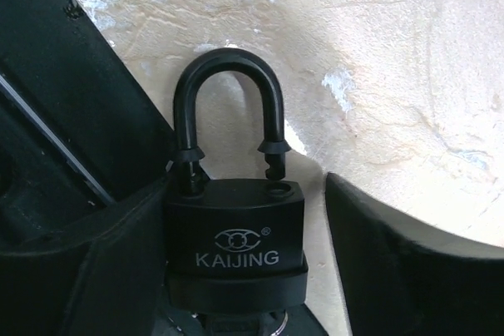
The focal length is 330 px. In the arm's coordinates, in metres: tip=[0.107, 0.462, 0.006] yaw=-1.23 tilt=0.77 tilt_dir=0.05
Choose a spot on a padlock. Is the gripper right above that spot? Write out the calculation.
Padlock: at (238, 263)
Going straight down, the gripper lands at: (249, 180)
Offset right in the picture ≈ -0.013 m
Offset up in the picture ≈ -0.019 m
Picture right, in the arm's axes = (cos(yaw), sin(yaw)) = (cos(-1.23), sin(-1.23)) = (0.334, -0.942)
Picture up, in the arm's axes = (-sin(yaw), cos(yaw)) = (0.942, 0.334)
Move = offset right * picture right + offset up * picture up = -0.013 * (0.334, -0.942) + (-0.019) * (0.942, 0.334) = (-0.022, 0.006) m
New position = tip + move = (0.107, 0.462) + (-0.022, 0.006) = (0.085, 0.468) m
Distance to move = sqrt((-0.022)^2 + 0.006^2) = 0.023 m
Lined up (within 0.02 m)? 0.023 >= 0.02, so no
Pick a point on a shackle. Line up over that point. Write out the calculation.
Shackle: at (224, 59)
Going straight down, the gripper lands at: (249, 180)
Offset right in the picture ≈ -0.015 m
Offset up in the picture ≈ 0.052 m
Picture right, in the arm's axes = (cos(yaw), sin(yaw)) = (cos(-1.23), sin(-1.23)) = (0.334, -0.942)
Picture up, in the arm's axes = (-sin(yaw), cos(yaw)) = (0.942, 0.334)
Move = offset right * picture right + offset up * picture up = -0.015 * (0.334, -0.942) + 0.052 * (0.942, 0.334) = (0.044, 0.031) m
New position = tip + move = (0.107, 0.462) + (0.044, 0.031) = (0.151, 0.493) m
Distance to move = sqrt(0.044^2 + 0.031^2) = 0.054 m
Already lined up (within 0.02 m)? 0.054 >= 0.02, so no
